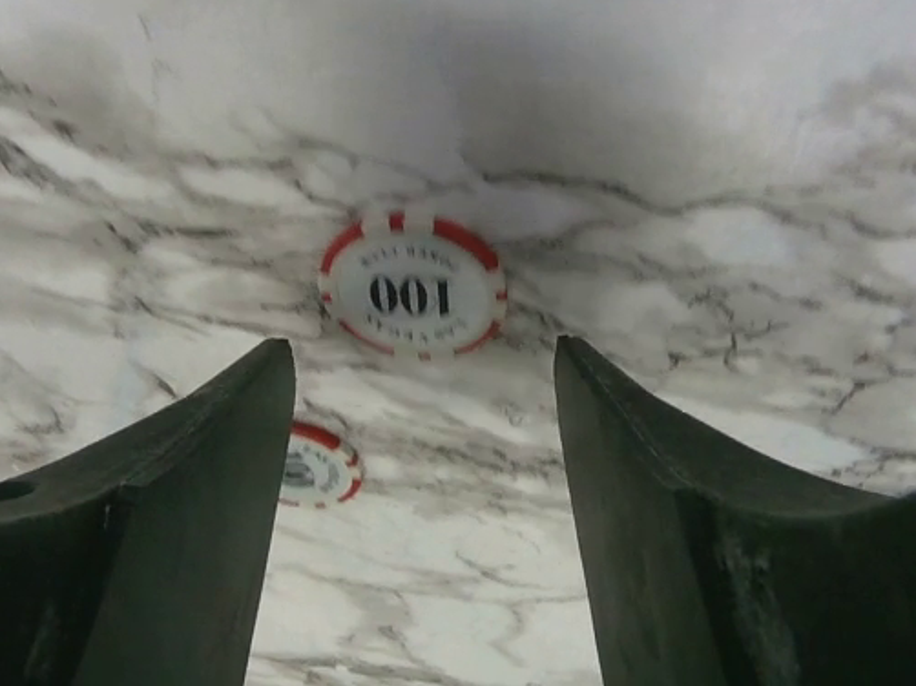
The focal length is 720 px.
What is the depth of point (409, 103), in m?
0.125
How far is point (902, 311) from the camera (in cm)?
14.3
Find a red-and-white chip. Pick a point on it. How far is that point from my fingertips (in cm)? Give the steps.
Where the fingertips would meet: at (424, 350), depth ≈ 14.9 cm
Red-and-white chip: at (409, 280), depth ≈ 15.2 cm
Forward = object depth − fingertip depth = 15.2 − 14.9 = 0.3 cm
Right of the fingertips ≈ -0.3 cm
Down from the fingertips ≈ -1.4 cm
Total distance = √(forward² + right² + down²) = √(0.3² + (-0.3)² + (-1.4)²) = 1.5 cm
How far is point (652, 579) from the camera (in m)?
0.077
